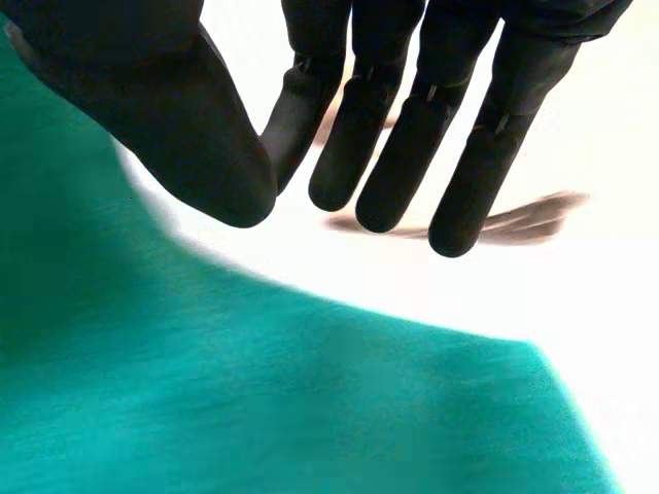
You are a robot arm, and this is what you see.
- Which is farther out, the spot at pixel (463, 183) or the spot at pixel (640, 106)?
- The spot at pixel (640, 106) sits farther back.
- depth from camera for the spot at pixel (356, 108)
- Somewhere near 13.4 cm.
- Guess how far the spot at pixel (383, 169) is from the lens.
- Roughly 13.5 cm.
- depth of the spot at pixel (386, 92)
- Maybe 13.5 cm.
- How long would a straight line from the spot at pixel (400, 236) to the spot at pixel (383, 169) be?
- They're about 21.4 cm apart.
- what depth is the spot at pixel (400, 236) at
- Roughly 34.4 cm.
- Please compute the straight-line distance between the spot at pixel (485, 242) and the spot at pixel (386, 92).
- 24.9 cm
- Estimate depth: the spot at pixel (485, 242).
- Approximately 34.8 cm.
